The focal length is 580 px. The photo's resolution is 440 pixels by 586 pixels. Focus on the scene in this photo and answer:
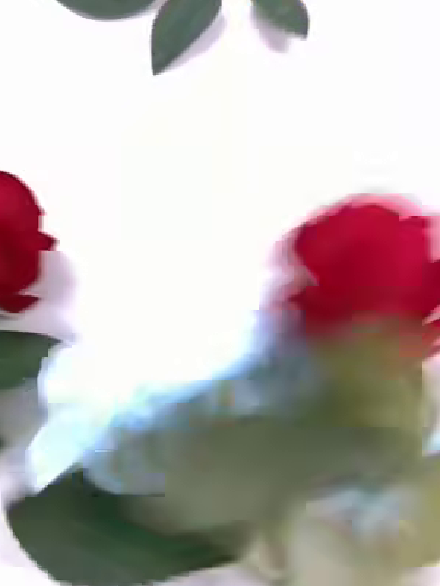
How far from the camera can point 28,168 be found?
11.89 inches

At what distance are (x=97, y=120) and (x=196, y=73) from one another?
0.197ft

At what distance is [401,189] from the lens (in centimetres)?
29.9

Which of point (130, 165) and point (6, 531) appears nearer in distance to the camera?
point (6, 531)

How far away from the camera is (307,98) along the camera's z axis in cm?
31.6

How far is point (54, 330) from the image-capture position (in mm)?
274

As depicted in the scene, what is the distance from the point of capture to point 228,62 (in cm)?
32.3

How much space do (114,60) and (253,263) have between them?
0.141m

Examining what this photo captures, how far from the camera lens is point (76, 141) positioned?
30.7 cm

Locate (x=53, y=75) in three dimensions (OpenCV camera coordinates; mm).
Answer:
(-92, -120, 320)

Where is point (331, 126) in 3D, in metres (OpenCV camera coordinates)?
(0.057, -0.086, 0.311)

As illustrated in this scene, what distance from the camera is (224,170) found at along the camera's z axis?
30.2 centimetres

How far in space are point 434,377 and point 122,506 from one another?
0.500 ft

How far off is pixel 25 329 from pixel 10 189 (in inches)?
2.77

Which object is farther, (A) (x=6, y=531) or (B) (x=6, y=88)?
(B) (x=6, y=88)

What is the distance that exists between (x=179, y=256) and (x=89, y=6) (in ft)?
0.529

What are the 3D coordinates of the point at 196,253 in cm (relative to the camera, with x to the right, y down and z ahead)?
(-1.2, -1.9, 28.8)

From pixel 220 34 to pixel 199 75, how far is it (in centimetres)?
2.8

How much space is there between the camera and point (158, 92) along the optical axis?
317 millimetres

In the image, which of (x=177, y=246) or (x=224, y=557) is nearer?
(x=224, y=557)

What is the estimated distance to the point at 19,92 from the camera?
317 mm
